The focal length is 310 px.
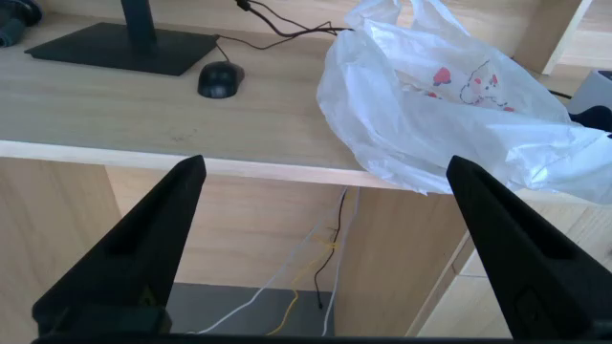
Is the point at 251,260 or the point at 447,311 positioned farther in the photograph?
the point at 251,260

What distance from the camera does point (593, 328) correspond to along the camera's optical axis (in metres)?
0.061

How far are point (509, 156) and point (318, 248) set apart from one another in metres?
0.938

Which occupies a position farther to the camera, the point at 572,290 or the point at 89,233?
the point at 89,233

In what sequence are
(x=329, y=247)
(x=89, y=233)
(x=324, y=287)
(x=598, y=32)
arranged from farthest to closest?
1. (x=324, y=287)
2. (x=329, y=247)
3. (x=89, y=233)
4. (x=598, y=32)

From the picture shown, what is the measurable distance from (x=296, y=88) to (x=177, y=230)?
1.362 feet

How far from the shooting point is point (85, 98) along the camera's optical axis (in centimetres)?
39.4

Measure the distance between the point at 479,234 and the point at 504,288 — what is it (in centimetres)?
2.0

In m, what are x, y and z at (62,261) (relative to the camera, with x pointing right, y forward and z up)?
(-0.628, 0.815, -0.225)

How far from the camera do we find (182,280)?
1.246 m

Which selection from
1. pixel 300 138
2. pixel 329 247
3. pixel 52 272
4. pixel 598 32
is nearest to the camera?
pixel 300 138

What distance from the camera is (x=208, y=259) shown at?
3.800 feet

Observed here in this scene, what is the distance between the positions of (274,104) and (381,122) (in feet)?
0.619

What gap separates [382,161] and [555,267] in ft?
0.721

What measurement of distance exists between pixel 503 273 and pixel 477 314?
512 mm

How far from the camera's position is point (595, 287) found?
6.8 centimetres

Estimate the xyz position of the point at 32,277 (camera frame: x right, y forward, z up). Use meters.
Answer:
(-0.632, 0.731, -0.239)

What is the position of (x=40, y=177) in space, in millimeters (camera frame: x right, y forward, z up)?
(-604, 719, -3)

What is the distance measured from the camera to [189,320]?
114.6 cm

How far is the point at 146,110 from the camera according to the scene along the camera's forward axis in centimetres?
38.7

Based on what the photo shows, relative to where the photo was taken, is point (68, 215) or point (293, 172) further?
point (68, 215)

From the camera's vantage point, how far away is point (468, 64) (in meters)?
0.462

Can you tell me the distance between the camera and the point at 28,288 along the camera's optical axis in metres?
0.723
